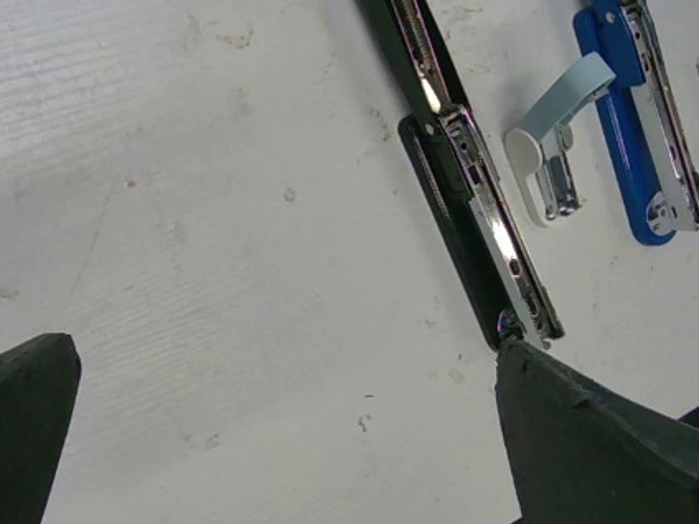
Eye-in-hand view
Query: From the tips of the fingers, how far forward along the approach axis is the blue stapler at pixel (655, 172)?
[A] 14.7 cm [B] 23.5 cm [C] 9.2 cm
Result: [B] 23.5 cm
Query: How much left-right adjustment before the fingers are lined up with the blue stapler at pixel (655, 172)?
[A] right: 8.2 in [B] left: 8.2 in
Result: [A] right: 8.2 in
